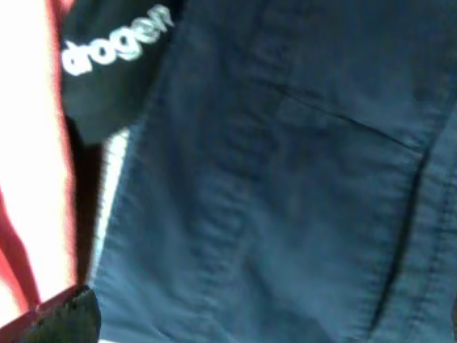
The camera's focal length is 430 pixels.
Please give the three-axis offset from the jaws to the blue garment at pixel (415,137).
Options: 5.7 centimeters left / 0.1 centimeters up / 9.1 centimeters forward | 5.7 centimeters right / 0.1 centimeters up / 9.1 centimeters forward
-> 5.7 centimeters right / 0.1 centimeters up / 9.1 centimeters forward
